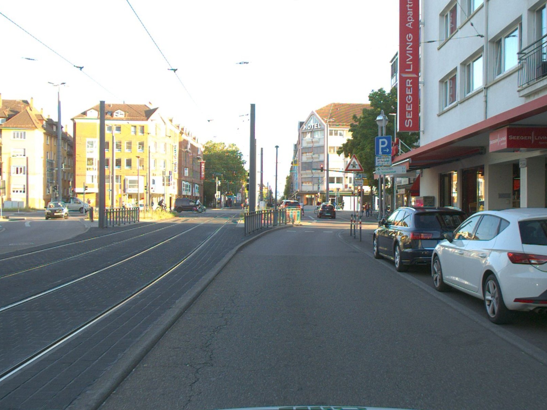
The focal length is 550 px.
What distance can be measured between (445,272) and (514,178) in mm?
10616

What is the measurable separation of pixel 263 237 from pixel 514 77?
40.8ft

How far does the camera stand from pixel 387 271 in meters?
12.8

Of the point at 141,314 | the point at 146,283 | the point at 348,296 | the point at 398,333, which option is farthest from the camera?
the point at 146,283

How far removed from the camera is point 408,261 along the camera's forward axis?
12.1m

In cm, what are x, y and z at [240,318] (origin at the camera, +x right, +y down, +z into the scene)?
(-43, 145, 739)

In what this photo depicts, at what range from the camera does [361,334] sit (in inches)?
259

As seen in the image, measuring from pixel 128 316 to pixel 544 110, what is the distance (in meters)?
11.2

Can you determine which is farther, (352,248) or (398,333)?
(352,248)

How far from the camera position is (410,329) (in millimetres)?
6922

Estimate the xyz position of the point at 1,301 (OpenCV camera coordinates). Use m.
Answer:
(-3.94, 1.33, 8.17)

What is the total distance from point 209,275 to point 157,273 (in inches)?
44.4

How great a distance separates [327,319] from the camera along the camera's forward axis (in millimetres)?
7363

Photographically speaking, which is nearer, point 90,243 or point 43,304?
point 43,304

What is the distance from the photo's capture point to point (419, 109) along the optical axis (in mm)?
26974

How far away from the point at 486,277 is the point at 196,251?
35.7 feet

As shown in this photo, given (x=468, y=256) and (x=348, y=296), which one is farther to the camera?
(x=348, y=296)

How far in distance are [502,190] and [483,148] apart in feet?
4.90

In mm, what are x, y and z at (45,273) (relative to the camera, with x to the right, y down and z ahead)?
(-4626, 1332, 11387)

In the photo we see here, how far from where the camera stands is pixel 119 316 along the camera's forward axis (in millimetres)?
7170

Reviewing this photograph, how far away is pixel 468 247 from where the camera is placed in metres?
8.28

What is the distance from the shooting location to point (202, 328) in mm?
6898

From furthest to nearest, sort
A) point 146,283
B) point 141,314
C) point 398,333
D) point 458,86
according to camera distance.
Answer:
point 458,86 → point 146,283 → point 141,314 → point 398,333
